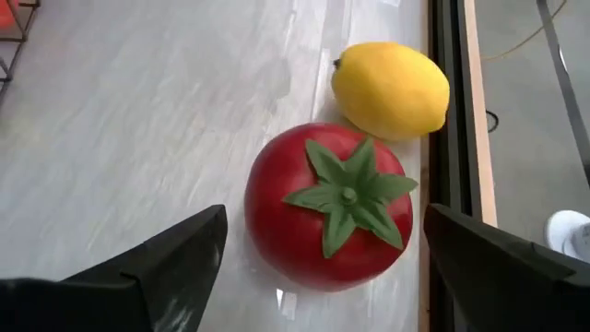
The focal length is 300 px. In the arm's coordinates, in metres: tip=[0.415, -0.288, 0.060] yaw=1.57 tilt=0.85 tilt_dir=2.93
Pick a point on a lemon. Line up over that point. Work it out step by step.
Lemon: at (390, 84)
Where the gripper would land: (327, 218)
Offset right in the picture ≈ 0.040 m
Offset up in the picture ≈ 0.076 m
Picture right, in the arm's axes = (cos(yaw), sin(yaw)) = (cos(1.57), sin(1.57)) = (0.001, 1.000)
Picture up, in the arm's axes = (-sin(yaw), cos(yaw)) = (-1.000, 0.001)
Move = offset right · picture right + offset up · picture up = 0.040 · (0.001, 1.000) + 0.076 · (-1.000, 0.001) = (-0.076, 0.040) m
Target = tip + move = (0.415, -0.288) + (-0.076, 0.040) = (0.339, -0.248) m
Distance to move = √((-0.076)² + 0.040²) = 0.086 m
Lined up before moving (within 0.02 m)? 0.086 ≥ 0.02, so no
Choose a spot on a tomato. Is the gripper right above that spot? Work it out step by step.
Tomato: at (286, 226)
Where the gripper would land: (327, 218)
Offset right in the picture ≈ -0.015 m
Offset up in the picture ≈ -0.004 m
Picture right, in the arm's axes = (cos(yaw), sin(yaw)) = (cos(1.57), sin(1.57)) = (0.001, 1.000)
Picture up, in the arm's axes = (-sin(yaw), cos(yaw)) = (-1.000, 0.001)
Move = offset right · picture right + offset up · picture up = -0.015 · (0.001, 1.000) + (-0.004) · (-1.000, 0.001) = (0.004, -0.015) m
Target = tip + move = (0.415, -0.288) + (0.004, -0.015) = (0.419, -0.303) m
Distance to move = √(0.004² + (-0.015)²) = 0.016 m
Lined up (within 0.02 m)? 0.016 < 0.02, so yes
